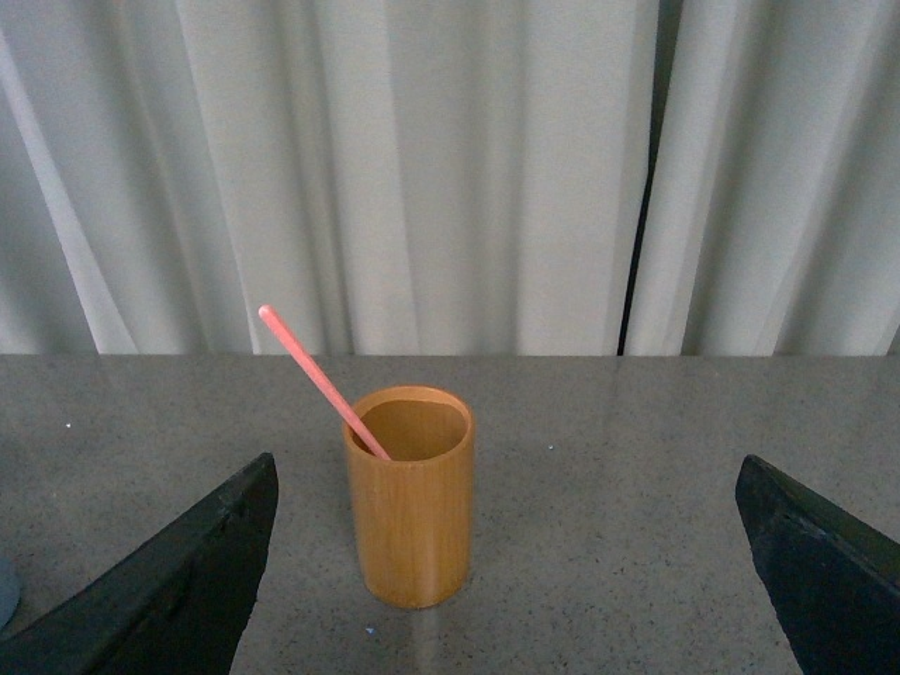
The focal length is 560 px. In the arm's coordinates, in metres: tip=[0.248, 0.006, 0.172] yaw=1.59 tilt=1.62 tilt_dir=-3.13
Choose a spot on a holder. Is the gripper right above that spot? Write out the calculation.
Holder: pixel (409, 501)
Spot straight below the gripper: below the image
Error right in the image ≈ -0.036 m
Error up in the image ≈ 0.168 m
Image right, in the arm's axes = (cos(yaw), sin(yaw)) = (cos(1.59), sin(1.59)) = (-0.019, 1.000)
Image up, in the arm's axes = (-sin(yaw), cos(yaw)) = (-1.000, -0.019)
Move = error right * image right + error up * image up = -0.036 * (-0.019, 1.000) + 0.168 * (-1.000, -0.019) = (-0.167, -0.039) m
Target = tip + move = (0.248, 0.006) + (-0.167, -0.039) = (0.081, -0.033) m
Distance to move = sqrt((-0.167)^2 + (-0.039)^2) = 0.171 m
Lined up (within 0.02 m)? 0.171 >= 0.02, so no
